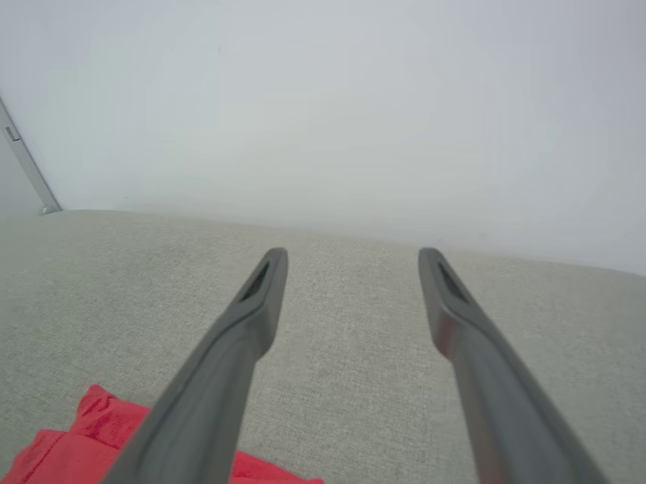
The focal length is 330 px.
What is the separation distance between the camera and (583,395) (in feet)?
0.860

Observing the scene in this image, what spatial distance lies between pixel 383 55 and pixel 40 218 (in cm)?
69.3

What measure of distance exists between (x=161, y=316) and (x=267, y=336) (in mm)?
337

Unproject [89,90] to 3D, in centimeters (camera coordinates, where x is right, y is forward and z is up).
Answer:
(-50.8, 73.7, 33.0)

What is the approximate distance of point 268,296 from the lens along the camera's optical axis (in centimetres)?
8.9

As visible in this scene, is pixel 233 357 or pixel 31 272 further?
pixel 31 272

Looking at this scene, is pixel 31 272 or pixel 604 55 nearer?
pixel 604 55

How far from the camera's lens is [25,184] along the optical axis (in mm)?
930

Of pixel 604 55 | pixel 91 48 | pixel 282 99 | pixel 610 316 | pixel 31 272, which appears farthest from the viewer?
pixel 91 48

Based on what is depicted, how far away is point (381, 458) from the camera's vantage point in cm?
23.8

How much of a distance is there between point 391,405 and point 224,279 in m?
0.253

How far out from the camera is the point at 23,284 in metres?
0.453

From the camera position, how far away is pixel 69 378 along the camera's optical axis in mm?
320

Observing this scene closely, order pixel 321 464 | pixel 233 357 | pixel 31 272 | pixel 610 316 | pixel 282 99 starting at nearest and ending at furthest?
pixel 233 357
pixel 321 464
pixel 610 316
pixel 31 272
pixel 282 99

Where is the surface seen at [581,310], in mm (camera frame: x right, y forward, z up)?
(287, 343, -77)

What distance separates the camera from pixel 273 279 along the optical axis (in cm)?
9.4

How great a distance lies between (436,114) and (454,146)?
61 millimetres

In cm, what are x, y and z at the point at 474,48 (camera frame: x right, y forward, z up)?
(21.8, 45.7, 28.1)

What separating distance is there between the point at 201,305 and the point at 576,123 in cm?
57.9

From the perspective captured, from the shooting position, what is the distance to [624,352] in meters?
0.294

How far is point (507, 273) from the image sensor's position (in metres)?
0.408

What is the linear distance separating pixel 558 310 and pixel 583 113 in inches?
12.25
